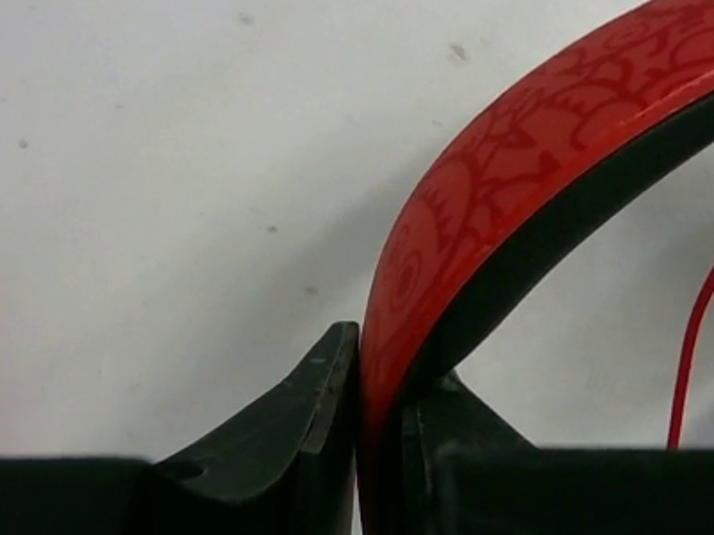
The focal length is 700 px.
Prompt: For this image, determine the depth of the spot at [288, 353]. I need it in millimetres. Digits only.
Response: 282

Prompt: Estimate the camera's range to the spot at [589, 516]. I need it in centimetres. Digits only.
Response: 3.1

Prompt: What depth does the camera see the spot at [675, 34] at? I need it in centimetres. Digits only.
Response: 8.3

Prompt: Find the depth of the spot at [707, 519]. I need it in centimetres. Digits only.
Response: 3.0

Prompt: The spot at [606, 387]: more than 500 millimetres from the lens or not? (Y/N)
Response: N.

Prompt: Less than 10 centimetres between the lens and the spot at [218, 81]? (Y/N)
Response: N.

